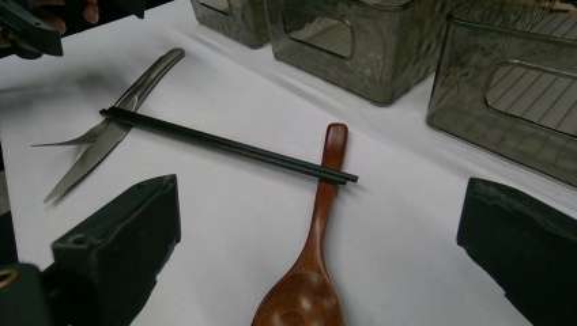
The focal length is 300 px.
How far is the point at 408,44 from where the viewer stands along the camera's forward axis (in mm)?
212

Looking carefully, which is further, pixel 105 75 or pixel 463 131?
pixel 105 75

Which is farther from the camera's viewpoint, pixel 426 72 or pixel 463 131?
pixel 426 72

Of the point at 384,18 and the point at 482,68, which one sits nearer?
the point at 482,68

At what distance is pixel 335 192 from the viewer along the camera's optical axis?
7.09 inches

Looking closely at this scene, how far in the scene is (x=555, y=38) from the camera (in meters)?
0.137

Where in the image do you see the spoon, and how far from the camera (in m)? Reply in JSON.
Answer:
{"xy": [317, 230], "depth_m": 0.158}

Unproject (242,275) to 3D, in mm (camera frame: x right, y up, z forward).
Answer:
(-24, -60, 157)

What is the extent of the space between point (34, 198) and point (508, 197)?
287 mm

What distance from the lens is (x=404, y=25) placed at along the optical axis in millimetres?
197

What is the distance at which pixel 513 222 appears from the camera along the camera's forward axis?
69 mm

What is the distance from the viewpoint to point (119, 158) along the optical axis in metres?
0.241

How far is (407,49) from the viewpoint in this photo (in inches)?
8.42

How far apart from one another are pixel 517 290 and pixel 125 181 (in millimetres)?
233

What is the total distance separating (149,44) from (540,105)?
0.434 meters

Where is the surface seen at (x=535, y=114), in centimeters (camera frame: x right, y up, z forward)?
(17.5, 3.4, 20.8)

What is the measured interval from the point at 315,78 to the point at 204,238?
0.181 meters

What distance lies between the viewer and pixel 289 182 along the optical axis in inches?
7.76
